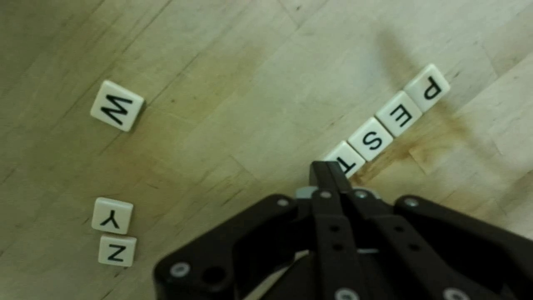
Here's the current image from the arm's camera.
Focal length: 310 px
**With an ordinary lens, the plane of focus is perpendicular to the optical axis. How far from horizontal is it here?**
23 degrees

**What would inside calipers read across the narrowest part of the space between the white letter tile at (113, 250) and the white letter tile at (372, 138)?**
13 centimeters

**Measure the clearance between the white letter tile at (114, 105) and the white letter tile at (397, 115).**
12 centimeters

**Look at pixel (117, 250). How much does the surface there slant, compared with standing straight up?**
89 degrees

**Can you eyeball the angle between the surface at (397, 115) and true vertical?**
84 degrees

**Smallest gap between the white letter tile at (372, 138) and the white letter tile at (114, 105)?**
11 centimeters

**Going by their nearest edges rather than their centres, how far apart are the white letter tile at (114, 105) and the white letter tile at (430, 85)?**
13 centimeters

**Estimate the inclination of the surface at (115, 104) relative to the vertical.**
89 degrees

